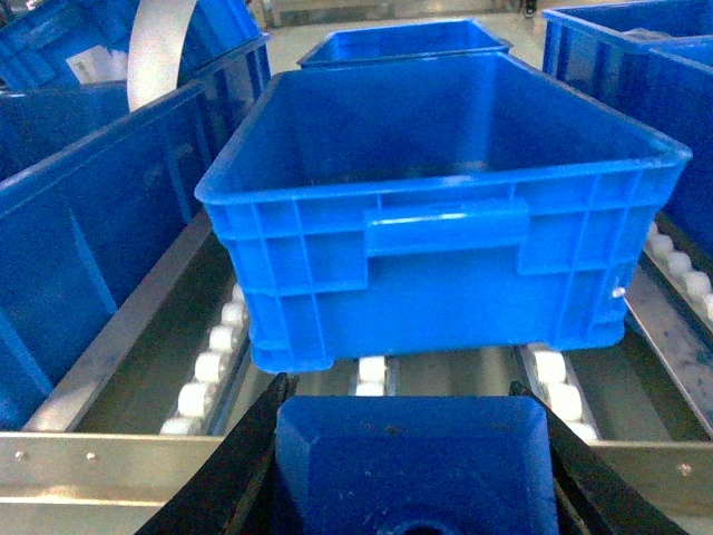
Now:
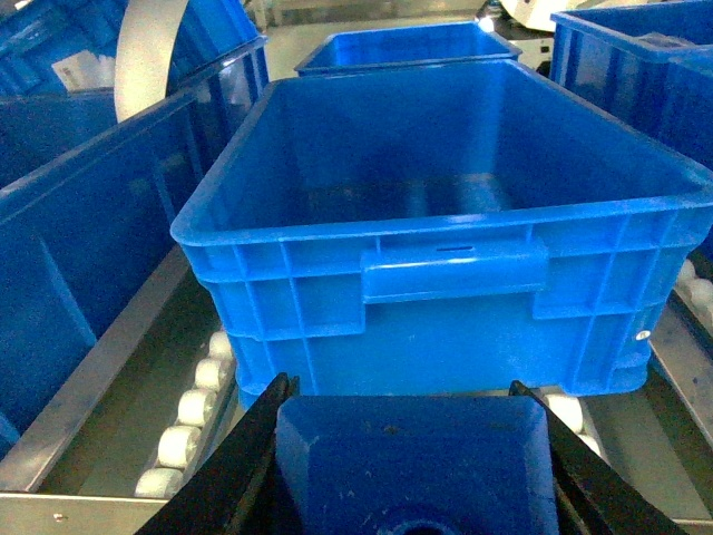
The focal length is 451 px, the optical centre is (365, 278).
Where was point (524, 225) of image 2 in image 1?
[507, 184]
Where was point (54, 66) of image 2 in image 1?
[68, 60]
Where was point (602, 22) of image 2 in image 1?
[591, 19]
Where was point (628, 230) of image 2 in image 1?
[600, 190]
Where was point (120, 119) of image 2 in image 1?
[133, 109]
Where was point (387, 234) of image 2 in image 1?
[387, 192]
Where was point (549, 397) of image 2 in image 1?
[536, 353]
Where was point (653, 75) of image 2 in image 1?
[636, 65]
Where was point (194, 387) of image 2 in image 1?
[208, 350]
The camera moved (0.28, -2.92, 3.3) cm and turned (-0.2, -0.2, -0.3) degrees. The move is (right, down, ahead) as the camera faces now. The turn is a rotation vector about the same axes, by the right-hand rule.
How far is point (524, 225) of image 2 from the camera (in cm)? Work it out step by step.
Same point in image 1: (507, 184)
Lens distortion: small
With the camera's turn undone = (507, 184) rotated by (0.2, 0.2, 0.3) degrees = (509, 183)
Shift in y = 183 - 225 = -42 px
Pixels from centre = 183 - 278 = -95 px
Depth = (focal length * move down - pixels from centre * move ahead) / shift = (451 * (-2.92) - (-95) * 3.3) / (-42) = (-1316.92 - (-313.5)) / (-42) = -1003.42 / (-42) = 23.9 cm
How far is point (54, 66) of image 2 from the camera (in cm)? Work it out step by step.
Same point in image 1: (68, 60)
Lens distortion: small
With the camera's turn undone = (68, 60) rotated by (0.2, 0.2, 0.3) degrees = (71, 57)
Shift in x = 71 - 54 = 17 px
Pixels from centre = 71 - 365 = -294 px
Depth = (focal length * move right - pixels from centre * move ahead) / shift = (451 * 0.28 - (-294) * 3.3) / 17 = (126.28 - (-970.2)) / 17 = 1096.48 / 17 = 64.5 cm
